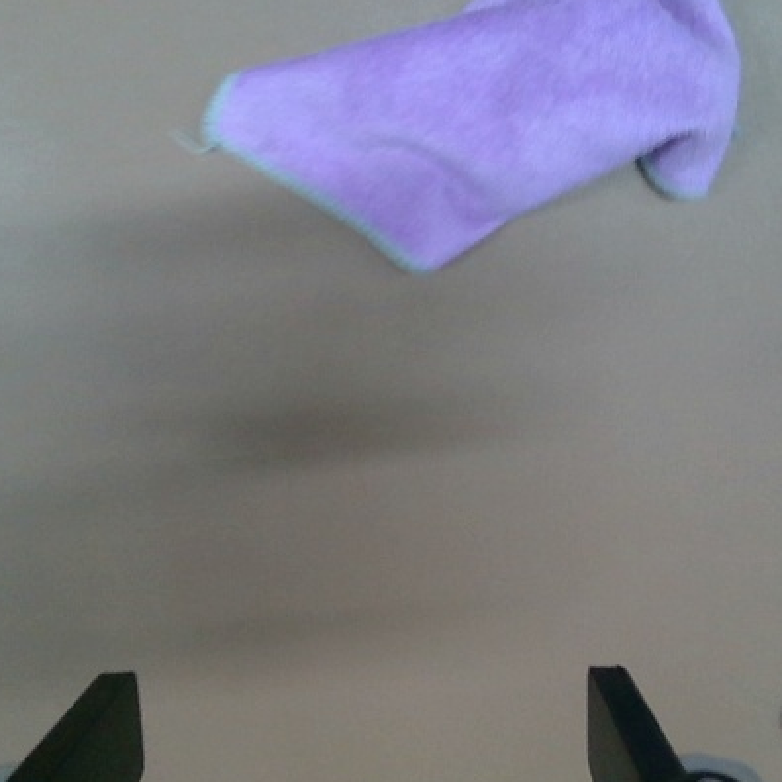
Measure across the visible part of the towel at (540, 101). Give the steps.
Actual size ~ 21.8 cm
Edges: (270, 177), (735, 48)
Size in pixels = sqrt((735 - 270)**2 + (177 - 48)**2) = 483 px
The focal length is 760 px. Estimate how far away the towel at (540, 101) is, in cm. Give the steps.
Depth = focal length * actual size / size in pixels = 760 * 21.8 / 483 = 34.3 cm
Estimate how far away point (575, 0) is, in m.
0.320
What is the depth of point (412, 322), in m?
0.388
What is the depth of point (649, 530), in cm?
41.8
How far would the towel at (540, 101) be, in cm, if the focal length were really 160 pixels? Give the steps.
Depth = focal length * actual size / size in pixels = 160 * 21.8 / 483 = 7.2 cm
